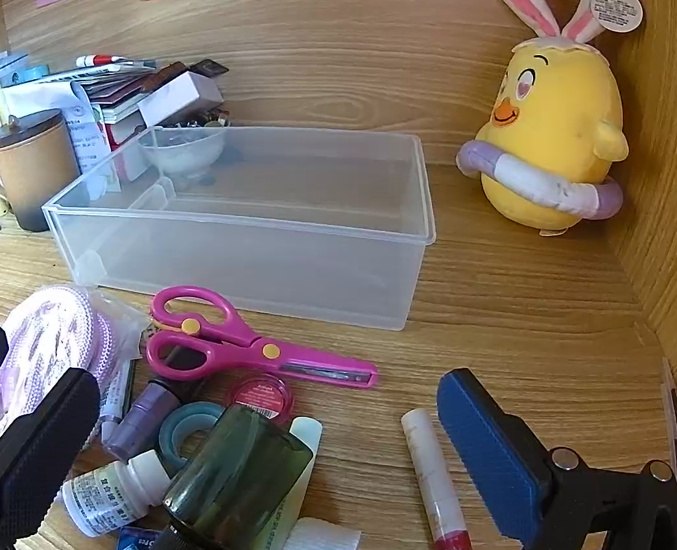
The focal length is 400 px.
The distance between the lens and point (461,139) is 0.434 metres.
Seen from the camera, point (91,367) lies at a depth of 0.177 metres.
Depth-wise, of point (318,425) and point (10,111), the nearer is point (318,425).
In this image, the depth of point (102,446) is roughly 0.174 metres.
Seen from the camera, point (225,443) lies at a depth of 0.134 metres.
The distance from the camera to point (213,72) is 0.400 metres.
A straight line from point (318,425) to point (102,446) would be 0.117 metres long.
